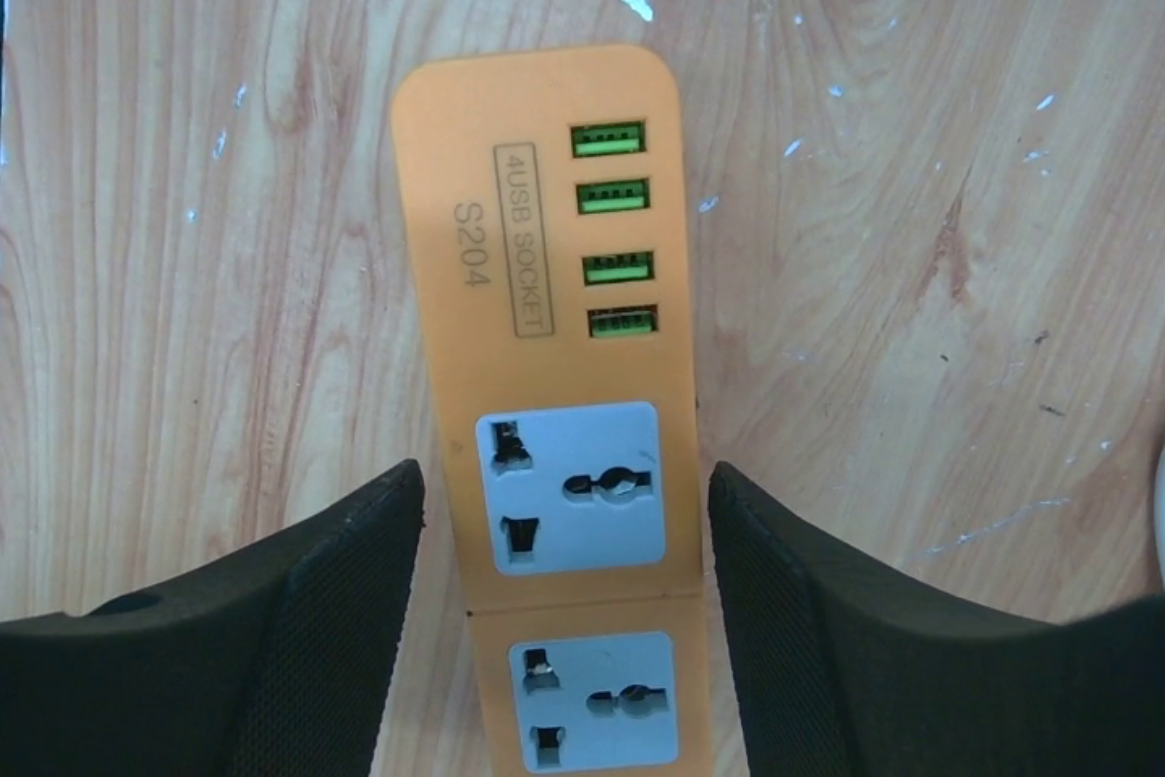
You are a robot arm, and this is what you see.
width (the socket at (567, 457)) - 0.03 m
